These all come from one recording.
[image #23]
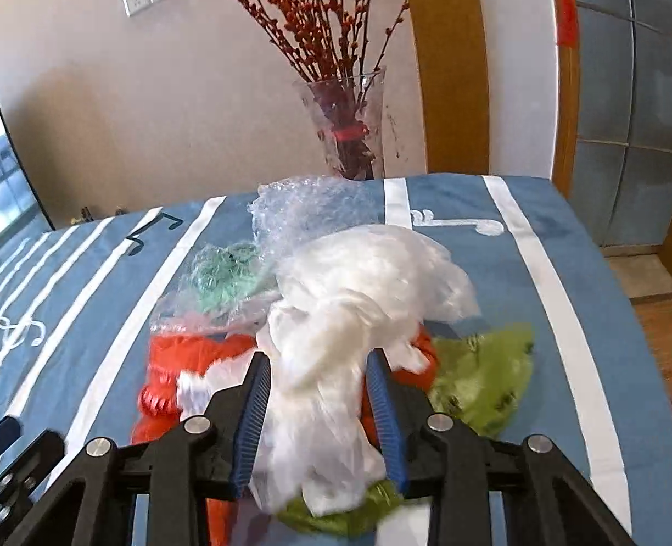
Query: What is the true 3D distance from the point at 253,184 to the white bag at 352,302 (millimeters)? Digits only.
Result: 818
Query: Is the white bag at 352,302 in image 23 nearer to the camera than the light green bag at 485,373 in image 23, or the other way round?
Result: white bag
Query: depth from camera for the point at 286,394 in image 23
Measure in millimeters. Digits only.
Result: 141
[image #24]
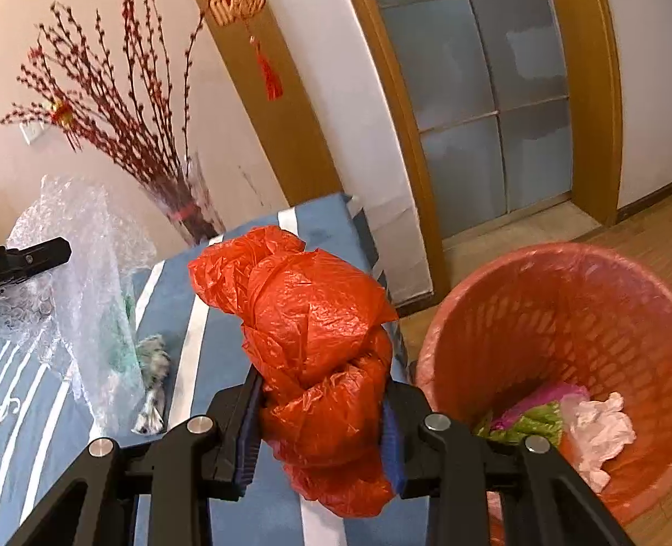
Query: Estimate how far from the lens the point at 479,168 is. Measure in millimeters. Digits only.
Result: 1311
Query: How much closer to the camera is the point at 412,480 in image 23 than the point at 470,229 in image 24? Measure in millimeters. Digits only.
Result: 1420
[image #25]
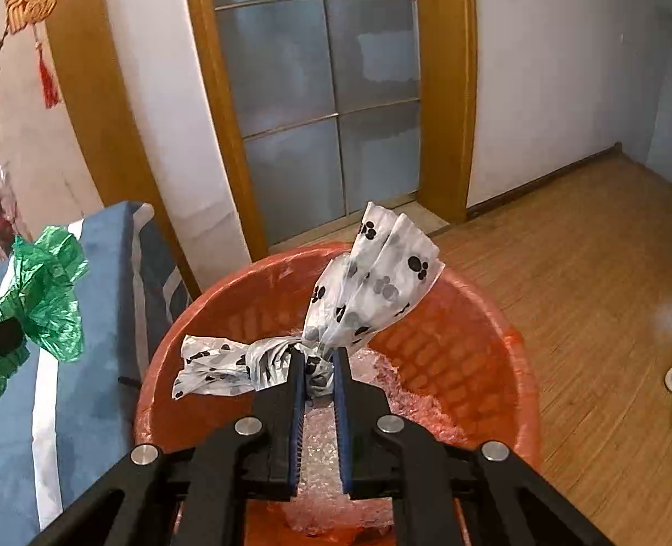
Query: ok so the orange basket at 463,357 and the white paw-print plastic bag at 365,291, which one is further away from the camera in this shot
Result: orange basket
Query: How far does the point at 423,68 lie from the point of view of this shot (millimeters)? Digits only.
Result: 1274
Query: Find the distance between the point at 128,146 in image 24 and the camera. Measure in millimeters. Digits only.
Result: 479
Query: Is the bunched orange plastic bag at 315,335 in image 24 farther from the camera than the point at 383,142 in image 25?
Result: No.
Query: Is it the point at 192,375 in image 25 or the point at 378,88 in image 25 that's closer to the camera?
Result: point at 192,375 in image 25
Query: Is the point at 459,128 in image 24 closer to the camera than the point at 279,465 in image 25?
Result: No.
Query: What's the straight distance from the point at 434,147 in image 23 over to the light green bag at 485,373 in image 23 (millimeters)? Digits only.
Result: 688
